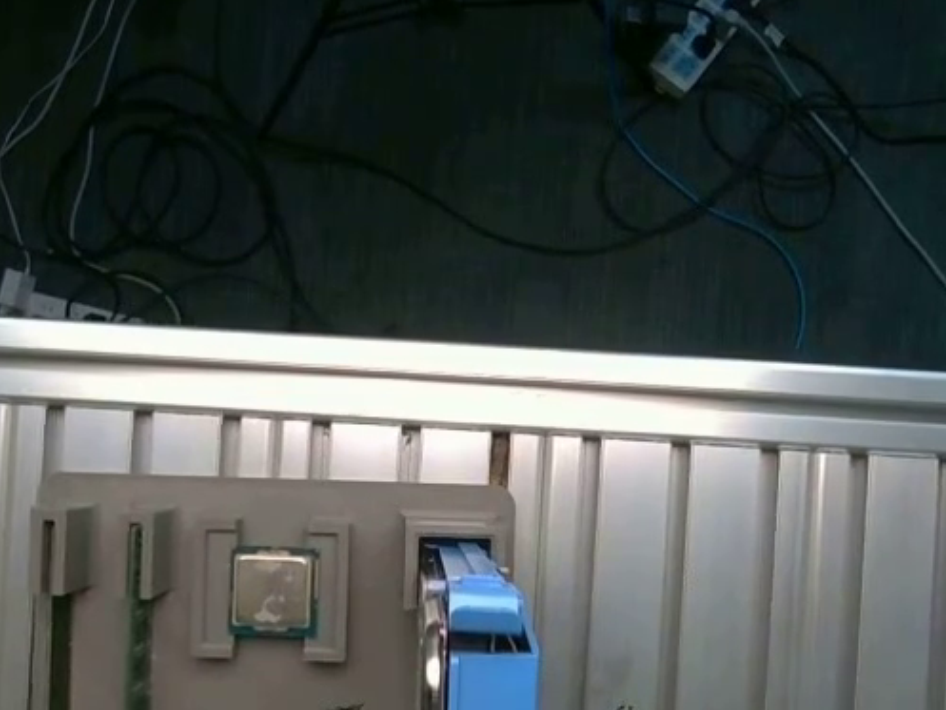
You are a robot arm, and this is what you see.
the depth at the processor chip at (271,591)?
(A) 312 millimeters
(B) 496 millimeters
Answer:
(A)
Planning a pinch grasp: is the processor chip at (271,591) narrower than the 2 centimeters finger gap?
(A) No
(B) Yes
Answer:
(A)
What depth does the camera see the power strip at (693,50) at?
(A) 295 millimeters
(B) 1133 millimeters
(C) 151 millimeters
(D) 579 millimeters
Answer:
(B)
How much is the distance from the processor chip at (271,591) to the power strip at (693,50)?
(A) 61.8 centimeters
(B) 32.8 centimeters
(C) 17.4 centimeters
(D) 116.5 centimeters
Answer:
(D)
